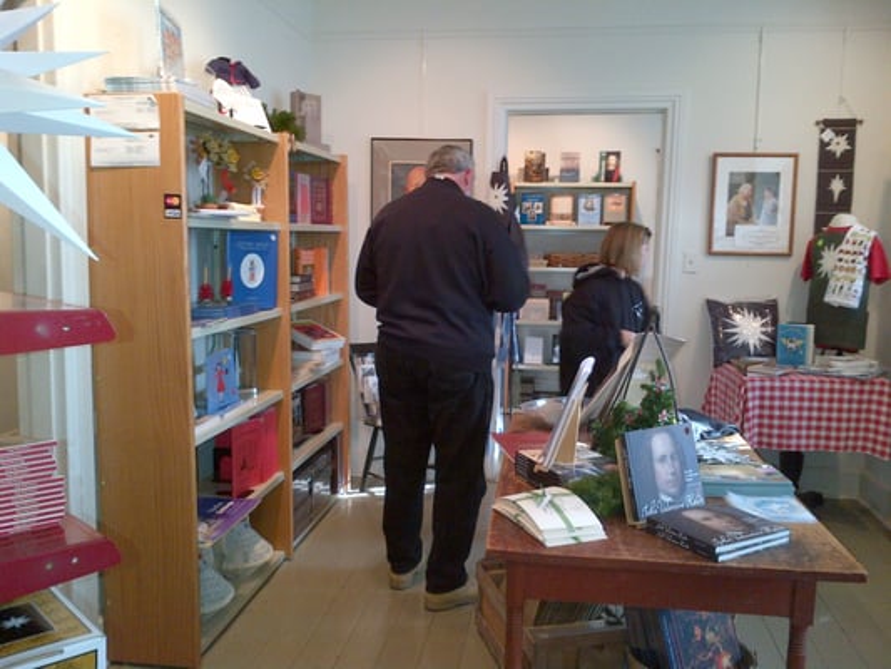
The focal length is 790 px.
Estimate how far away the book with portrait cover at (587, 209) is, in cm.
519.9
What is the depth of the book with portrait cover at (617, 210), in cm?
522.3
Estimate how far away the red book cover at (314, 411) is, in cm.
377.3
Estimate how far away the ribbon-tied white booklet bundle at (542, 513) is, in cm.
158.4
